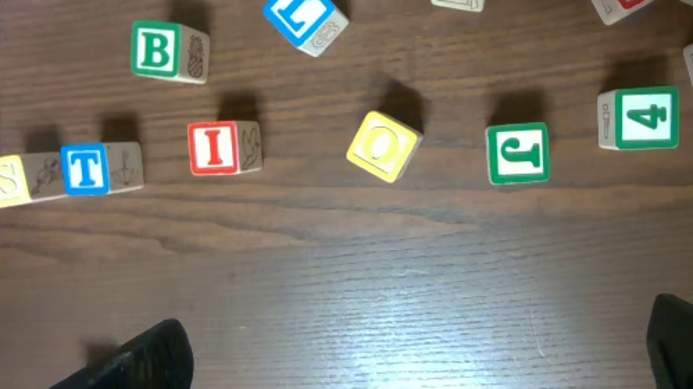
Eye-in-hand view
Along its own axes, the gripper should go toward the green-faced cube near (639, 114) by 11.5 centimeters right and 1.0 centimeters up.
Distance from the fingertips to the yellow-faced cube near (386, 141): 15.5 centimeters.
